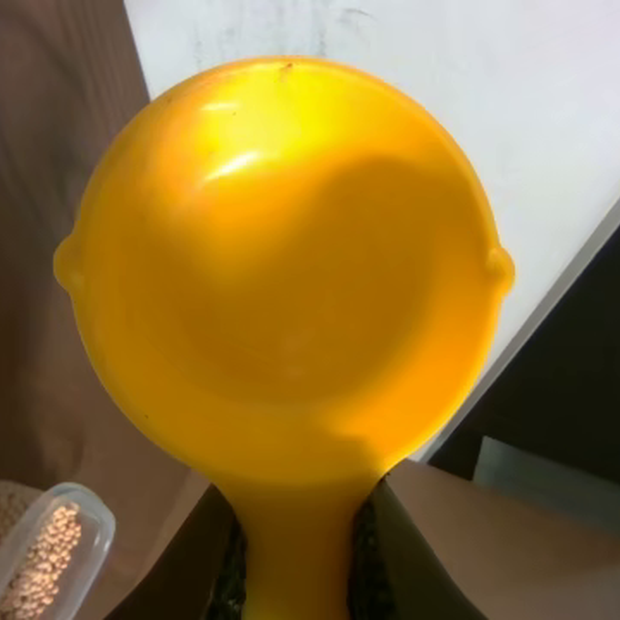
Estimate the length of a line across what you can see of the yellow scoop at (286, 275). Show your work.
Actual size ≈ 6.7 cm
Opposite edges: (173, 88), (398, 459)
Apparent size = sqrt((398 - 173)^2 + (459 - 88)^2) = 434 px
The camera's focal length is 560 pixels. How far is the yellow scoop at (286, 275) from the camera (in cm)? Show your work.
Distance = focal length * actual size / apparent size = 560 * 6.7 / 434 = 8.6 cm
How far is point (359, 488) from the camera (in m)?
0.082
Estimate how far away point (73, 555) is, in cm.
48.1
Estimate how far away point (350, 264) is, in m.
0.093
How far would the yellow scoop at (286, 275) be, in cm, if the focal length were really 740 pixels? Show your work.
Distance = focal length * actual size / apparent size = 740 * 6.7 / 434 = 11.4 cm
